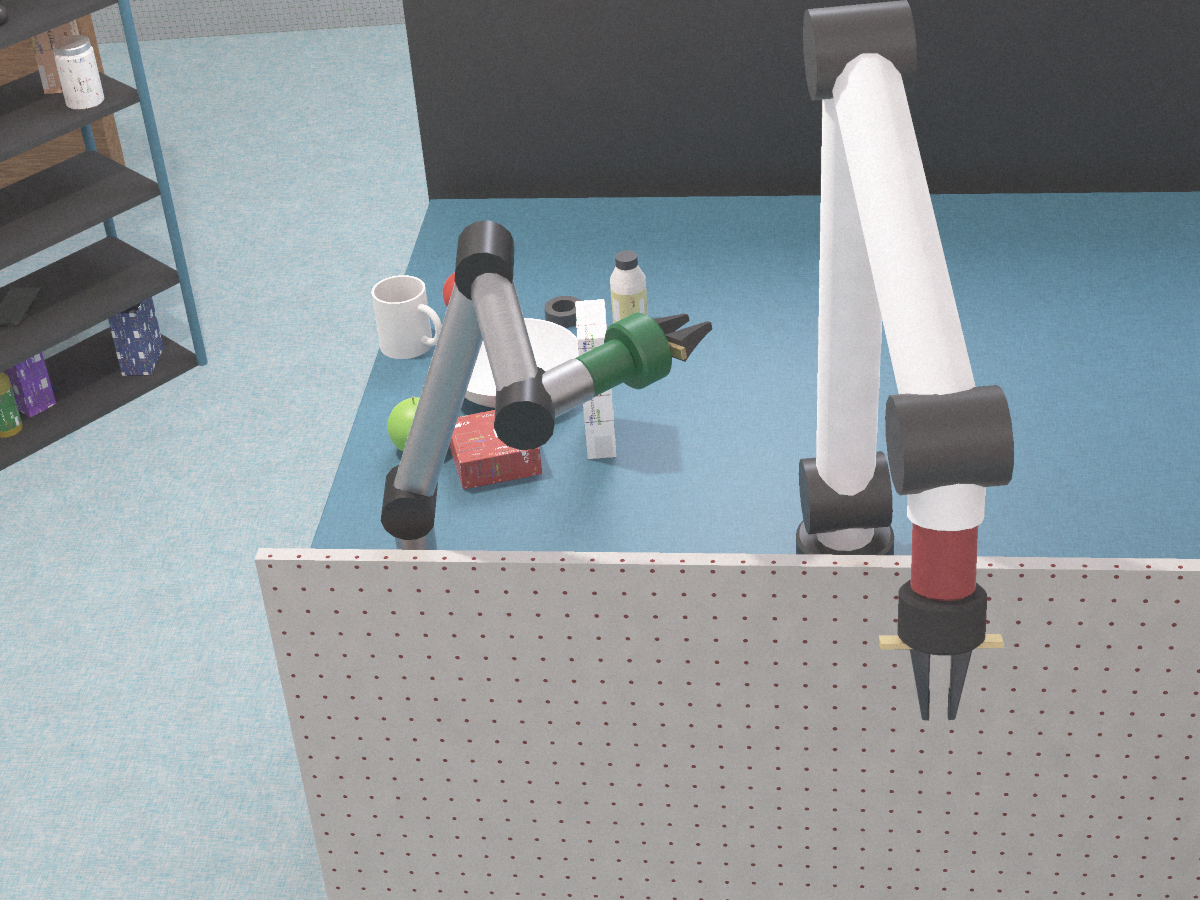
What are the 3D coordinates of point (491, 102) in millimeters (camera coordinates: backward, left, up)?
(-3027, 162, 519)

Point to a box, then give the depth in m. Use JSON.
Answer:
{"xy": [602, 403], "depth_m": 2.475}

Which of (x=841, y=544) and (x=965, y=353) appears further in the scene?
(x=841, y=544)

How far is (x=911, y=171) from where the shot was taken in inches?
70.98

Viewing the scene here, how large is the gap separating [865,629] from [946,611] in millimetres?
466

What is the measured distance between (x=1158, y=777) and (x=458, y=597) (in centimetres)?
81.3

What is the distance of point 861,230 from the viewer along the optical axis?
6.543ft

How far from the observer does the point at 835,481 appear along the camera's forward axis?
2.230 m

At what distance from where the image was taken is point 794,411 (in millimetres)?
2577

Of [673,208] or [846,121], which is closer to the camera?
[846,121]

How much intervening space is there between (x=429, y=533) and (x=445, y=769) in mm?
311

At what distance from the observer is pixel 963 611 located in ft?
5.696

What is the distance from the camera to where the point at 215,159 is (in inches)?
201.48

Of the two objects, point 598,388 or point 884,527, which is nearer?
point 598,388

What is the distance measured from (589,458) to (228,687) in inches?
48.45

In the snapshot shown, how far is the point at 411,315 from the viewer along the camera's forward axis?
2.703 metres

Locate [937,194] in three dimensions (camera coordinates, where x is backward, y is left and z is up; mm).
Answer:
(-3003, -500, 379)

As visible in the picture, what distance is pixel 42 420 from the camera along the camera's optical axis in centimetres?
418.5
